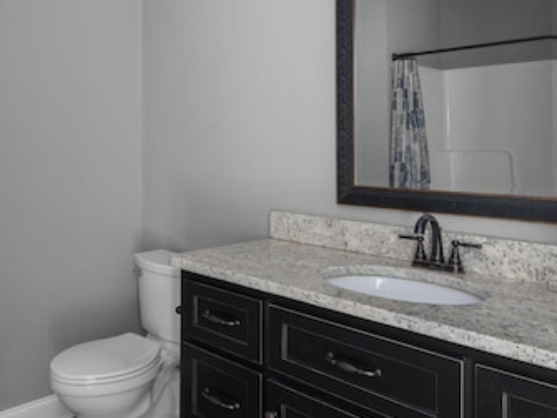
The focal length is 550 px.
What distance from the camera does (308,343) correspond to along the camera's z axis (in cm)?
143

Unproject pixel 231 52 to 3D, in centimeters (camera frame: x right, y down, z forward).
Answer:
(-21, -67, 234)

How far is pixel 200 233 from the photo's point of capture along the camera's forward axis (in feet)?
8.34

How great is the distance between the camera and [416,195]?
73.3 inches

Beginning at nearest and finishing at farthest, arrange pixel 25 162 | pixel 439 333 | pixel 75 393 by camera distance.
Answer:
pixel 439 333 < pixel 75 393 < pixel 25 162

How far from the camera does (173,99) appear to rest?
2.61 m

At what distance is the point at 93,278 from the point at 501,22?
6.54 feet

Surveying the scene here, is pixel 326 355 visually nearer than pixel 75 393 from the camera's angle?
Yes

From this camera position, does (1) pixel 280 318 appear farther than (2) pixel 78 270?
No

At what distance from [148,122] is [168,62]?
12.8 inches

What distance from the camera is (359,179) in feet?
6.53

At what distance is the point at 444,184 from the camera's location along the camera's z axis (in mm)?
1806

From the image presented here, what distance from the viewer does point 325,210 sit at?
2097 mm

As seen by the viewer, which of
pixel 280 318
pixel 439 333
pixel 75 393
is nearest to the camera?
pixel 439 333

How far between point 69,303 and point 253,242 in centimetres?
103

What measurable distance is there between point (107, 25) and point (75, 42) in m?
0.21

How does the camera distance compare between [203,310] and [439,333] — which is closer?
[439,333]

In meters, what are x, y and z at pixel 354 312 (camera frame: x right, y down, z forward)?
(0.17, 0.24, 1.33)

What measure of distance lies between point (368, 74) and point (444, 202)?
1.66 feet

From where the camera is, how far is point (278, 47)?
2187mm

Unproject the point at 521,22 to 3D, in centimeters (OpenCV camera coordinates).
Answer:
(65, -51, 164)

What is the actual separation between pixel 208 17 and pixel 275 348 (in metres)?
1.57

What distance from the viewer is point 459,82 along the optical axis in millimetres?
1753
